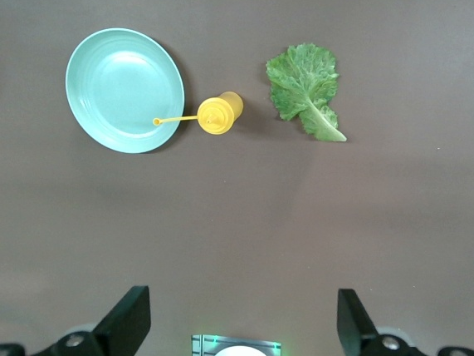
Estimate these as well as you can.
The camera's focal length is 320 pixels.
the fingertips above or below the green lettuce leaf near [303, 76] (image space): below
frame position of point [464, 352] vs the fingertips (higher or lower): lower
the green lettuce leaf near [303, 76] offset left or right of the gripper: 7.1 centimetres right
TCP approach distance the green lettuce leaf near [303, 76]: 36.9 centimetres
